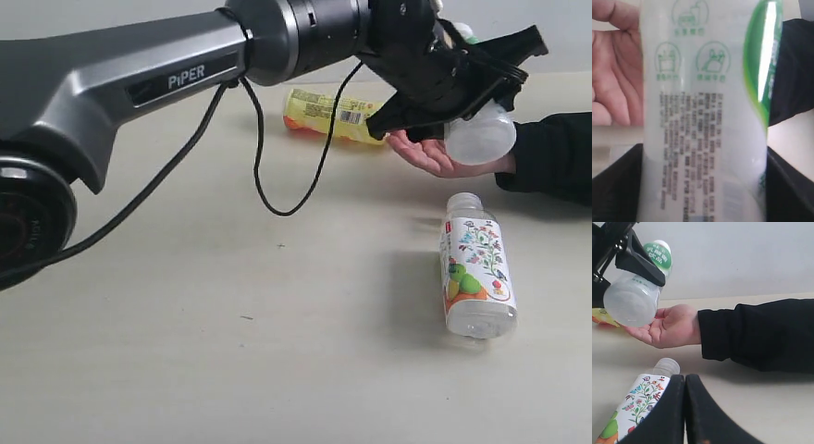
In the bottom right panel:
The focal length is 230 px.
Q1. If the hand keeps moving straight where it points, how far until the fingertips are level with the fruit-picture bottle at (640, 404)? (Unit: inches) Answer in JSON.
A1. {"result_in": 5.1}

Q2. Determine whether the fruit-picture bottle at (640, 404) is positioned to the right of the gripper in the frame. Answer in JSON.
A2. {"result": false}

